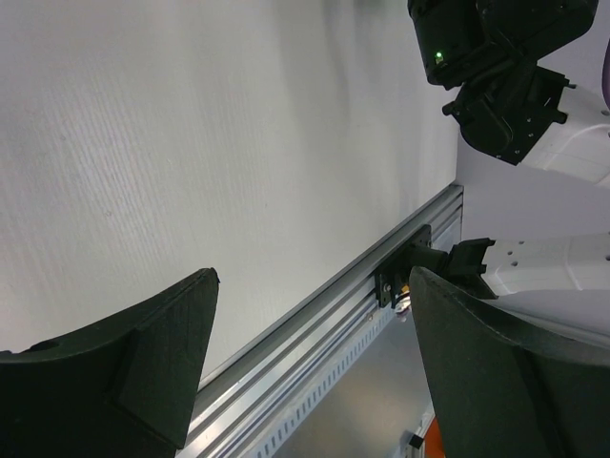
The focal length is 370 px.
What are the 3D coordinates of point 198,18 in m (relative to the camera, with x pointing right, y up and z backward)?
(-0.079, 0.149, -0.261)

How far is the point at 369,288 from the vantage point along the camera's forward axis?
55.7cm

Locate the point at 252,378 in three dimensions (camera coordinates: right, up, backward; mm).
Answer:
(-59, -151, -378)

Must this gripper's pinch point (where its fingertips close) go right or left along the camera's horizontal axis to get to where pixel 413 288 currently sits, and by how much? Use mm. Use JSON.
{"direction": "right", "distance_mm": 38}

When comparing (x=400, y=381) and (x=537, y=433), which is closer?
(x=537, y=433)

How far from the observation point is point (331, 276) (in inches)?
18.27

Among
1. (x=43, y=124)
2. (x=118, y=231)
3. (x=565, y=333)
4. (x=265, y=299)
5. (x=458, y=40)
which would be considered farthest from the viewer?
(x=565, y=333)

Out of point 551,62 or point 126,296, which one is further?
point 551,62

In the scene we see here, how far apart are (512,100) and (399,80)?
243 millimetres

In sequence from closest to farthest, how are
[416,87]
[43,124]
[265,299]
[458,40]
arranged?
[43,124] → [458,40] → [265,299] → [416,87]

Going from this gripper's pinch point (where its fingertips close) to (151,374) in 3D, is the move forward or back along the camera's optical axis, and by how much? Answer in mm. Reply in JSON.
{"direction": "back", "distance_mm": 60}

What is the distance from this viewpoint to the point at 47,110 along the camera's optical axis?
0.20 meters

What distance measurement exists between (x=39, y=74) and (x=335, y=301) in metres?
0.38

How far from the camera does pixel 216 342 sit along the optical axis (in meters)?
0.33

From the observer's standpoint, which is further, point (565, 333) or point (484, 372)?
point (565, 333)

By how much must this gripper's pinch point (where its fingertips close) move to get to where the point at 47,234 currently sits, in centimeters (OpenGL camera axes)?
(-15.1, 1.6, -6.1)

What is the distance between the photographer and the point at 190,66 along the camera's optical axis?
262 mm

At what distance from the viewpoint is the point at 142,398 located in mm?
85

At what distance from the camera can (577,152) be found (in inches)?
12.25

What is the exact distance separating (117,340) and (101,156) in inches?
7.31

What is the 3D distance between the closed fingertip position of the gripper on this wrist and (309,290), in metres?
0.29

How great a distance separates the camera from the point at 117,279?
248 mm

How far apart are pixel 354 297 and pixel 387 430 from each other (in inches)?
14.94

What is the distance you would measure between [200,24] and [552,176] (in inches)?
28.74

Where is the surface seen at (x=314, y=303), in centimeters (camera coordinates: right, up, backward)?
(0.5, -8.9, -44.7)

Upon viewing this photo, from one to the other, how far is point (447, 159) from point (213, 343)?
593 millimetres

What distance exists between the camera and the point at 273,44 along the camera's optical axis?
1.049 feet
